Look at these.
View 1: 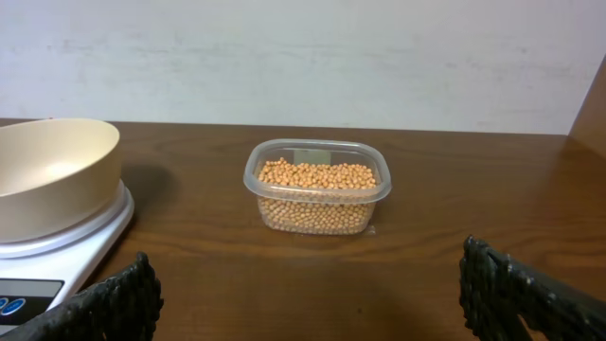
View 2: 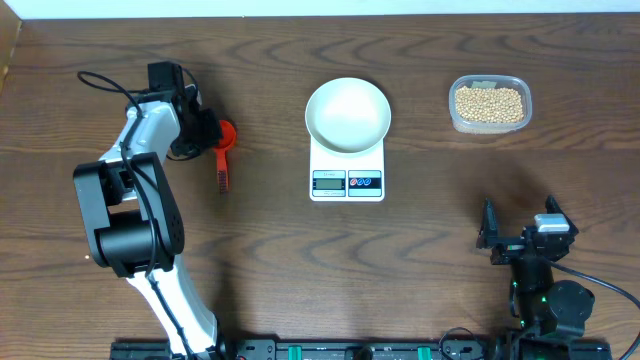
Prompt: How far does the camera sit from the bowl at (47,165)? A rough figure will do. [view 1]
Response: 0.37 m

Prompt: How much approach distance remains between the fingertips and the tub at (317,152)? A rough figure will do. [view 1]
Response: 0.30 m

